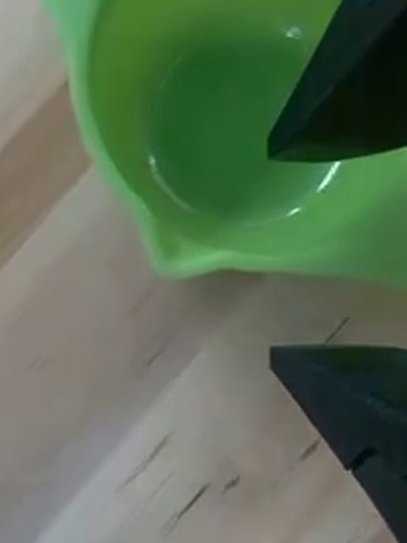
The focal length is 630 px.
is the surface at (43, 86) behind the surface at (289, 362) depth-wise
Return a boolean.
True
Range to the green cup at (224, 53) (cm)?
~13.9 centimetres.
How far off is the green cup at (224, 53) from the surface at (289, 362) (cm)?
~7.5 centimetres.
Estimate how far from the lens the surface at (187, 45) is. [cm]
~13.5 centimetres.
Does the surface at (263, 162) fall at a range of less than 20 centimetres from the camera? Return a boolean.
True
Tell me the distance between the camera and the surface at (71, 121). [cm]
~14.0 centimetres.
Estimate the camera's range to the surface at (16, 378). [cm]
~13.5 centimetres.
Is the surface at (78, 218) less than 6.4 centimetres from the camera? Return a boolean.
False
